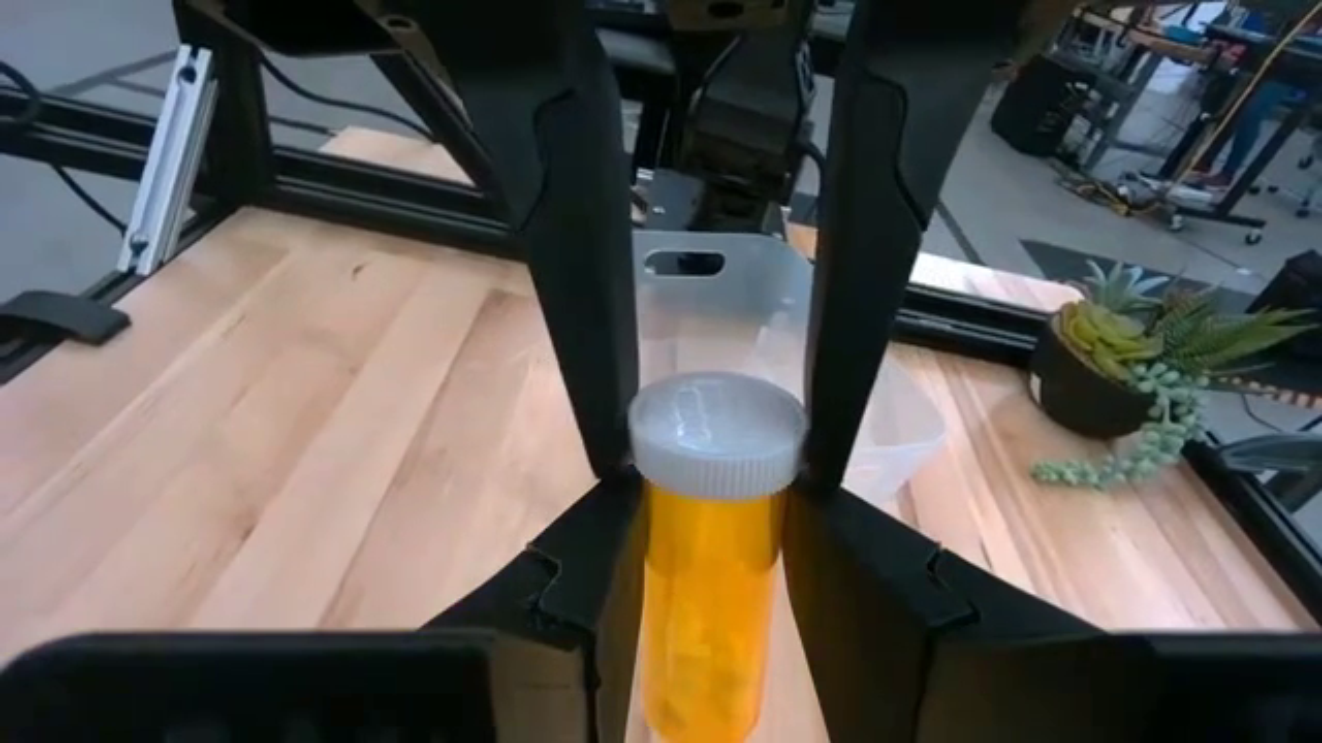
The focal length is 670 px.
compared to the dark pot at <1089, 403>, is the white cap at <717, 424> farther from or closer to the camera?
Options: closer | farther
closer

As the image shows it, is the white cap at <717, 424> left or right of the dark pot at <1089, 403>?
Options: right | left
left

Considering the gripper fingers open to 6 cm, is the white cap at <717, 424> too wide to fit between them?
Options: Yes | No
No

